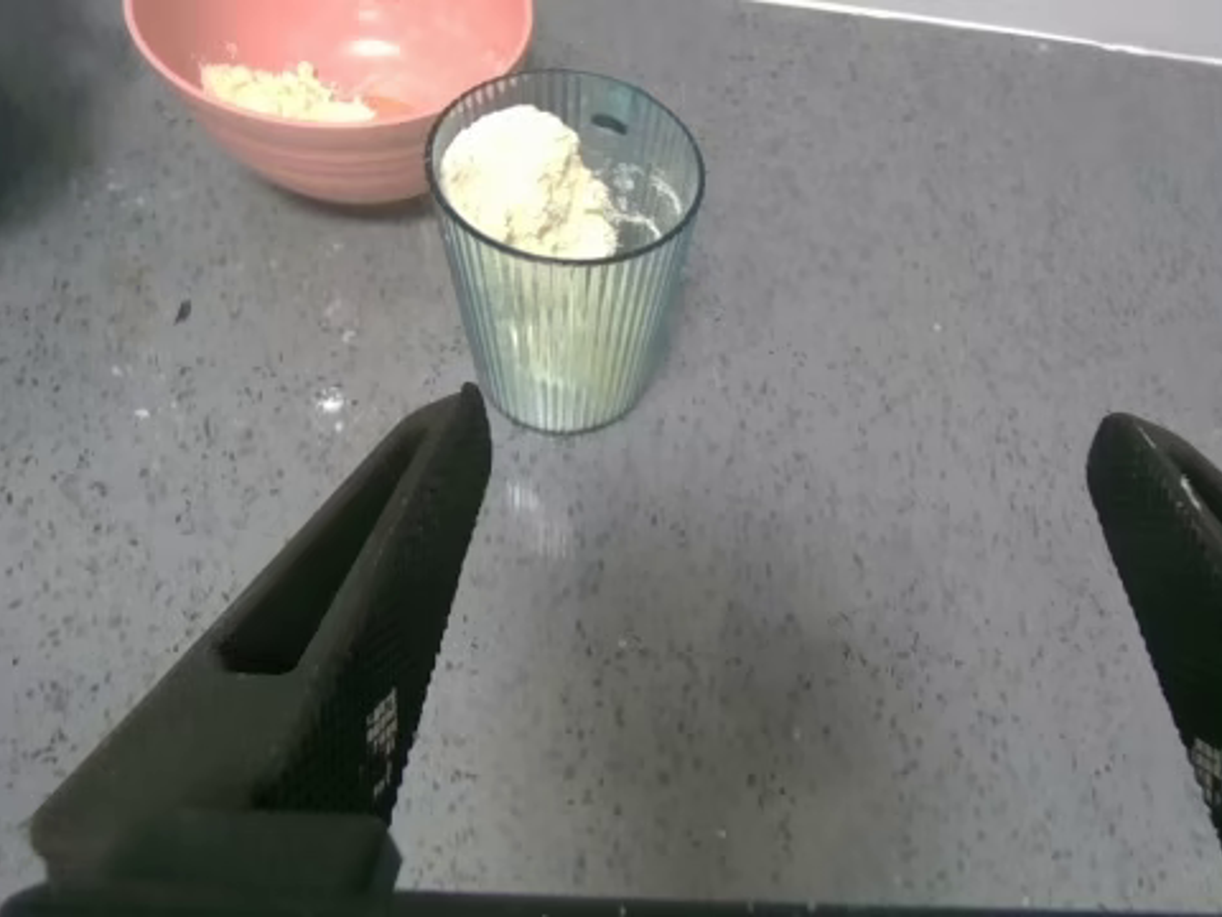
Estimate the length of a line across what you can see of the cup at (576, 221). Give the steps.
Actual span ≈ 12.4 cm
Endpoints: (543, 68), (620, 417)
Span in the image = √((620 - 543)² + (417 - 68)²) = 357 px
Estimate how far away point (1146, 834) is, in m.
0.290
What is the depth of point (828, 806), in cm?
27.7
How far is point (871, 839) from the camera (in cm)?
27.4
